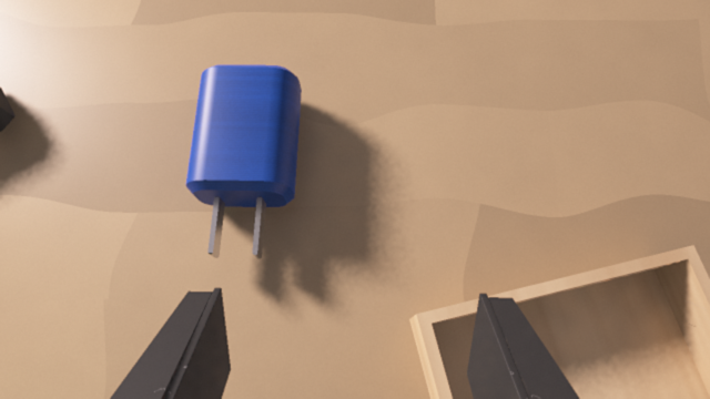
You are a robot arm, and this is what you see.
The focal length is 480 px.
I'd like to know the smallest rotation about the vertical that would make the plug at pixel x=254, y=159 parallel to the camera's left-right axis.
89 deg
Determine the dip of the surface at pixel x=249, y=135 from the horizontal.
0 deg
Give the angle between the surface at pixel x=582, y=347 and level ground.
0 deg
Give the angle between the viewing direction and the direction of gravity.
18 deg
